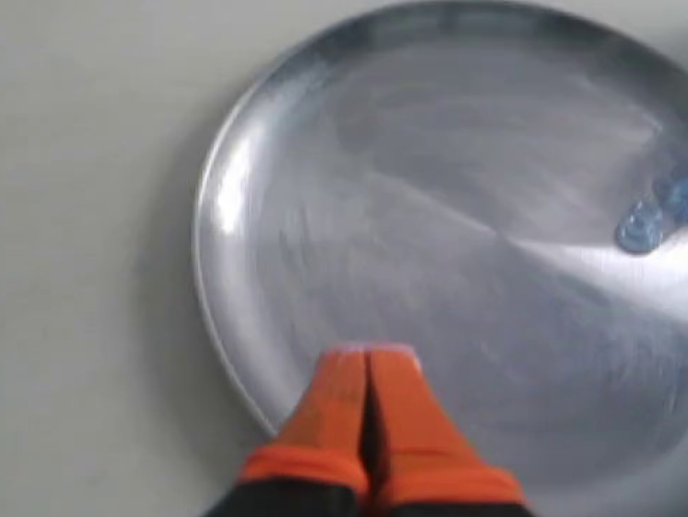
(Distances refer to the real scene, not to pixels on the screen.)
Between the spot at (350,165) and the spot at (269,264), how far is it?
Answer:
Roughly 6.1 cm in a straight line.
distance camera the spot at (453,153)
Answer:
31.8 cm from the camera.
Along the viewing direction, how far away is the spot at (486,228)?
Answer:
I'd estimate 30.2 cm.
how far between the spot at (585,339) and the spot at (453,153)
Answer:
Roughly 10.0 cm in a straight line.
